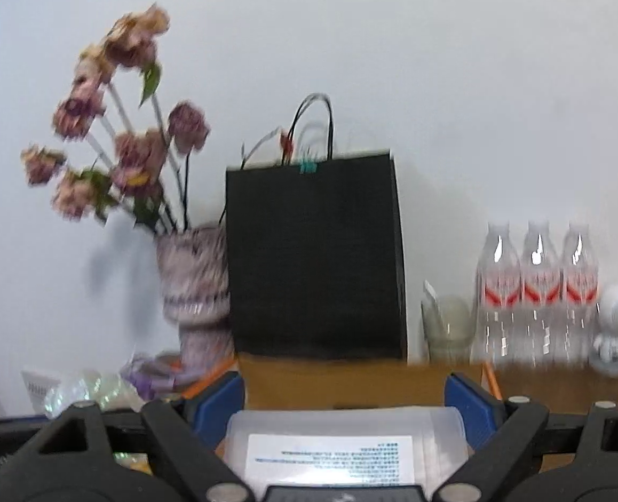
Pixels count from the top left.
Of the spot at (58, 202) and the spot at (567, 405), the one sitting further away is the spot at (58, 202).
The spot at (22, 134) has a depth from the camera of 35.7 inches.
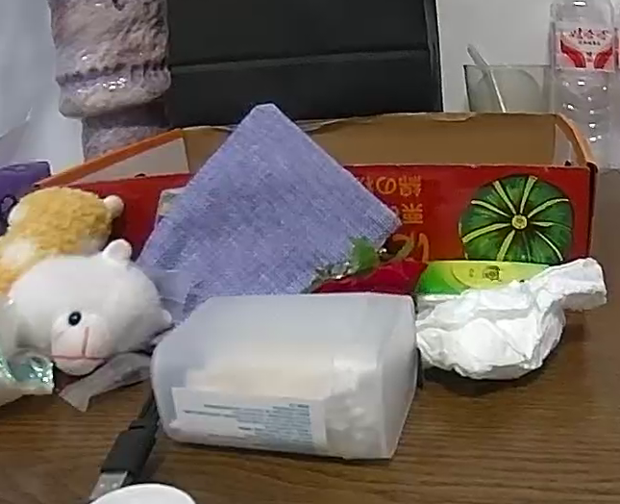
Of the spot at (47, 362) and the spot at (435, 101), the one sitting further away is the spot at (435, 101).
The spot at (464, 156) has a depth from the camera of 22.7 inches.
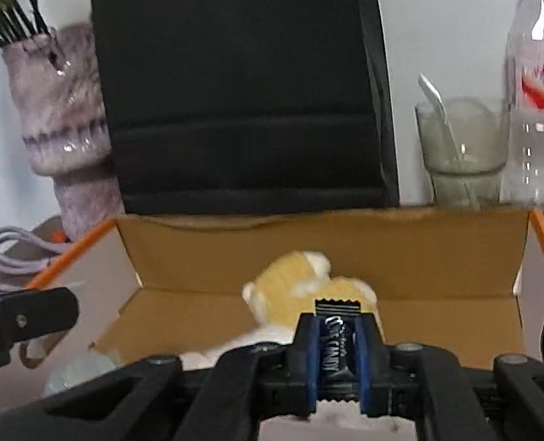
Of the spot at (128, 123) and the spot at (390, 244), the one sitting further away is the spot at (128, 123).
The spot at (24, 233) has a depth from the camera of 21.8 inches.
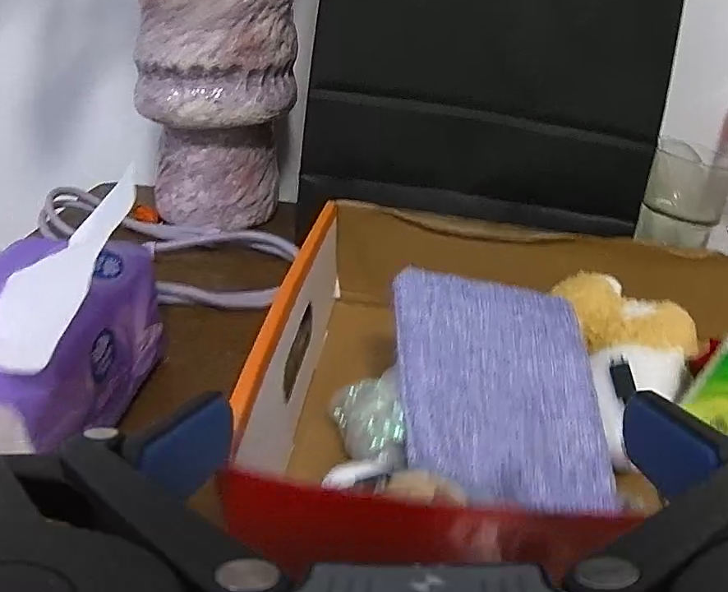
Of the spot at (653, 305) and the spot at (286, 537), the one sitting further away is the spot at (653, 305).
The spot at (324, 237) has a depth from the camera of 13.9 inches.
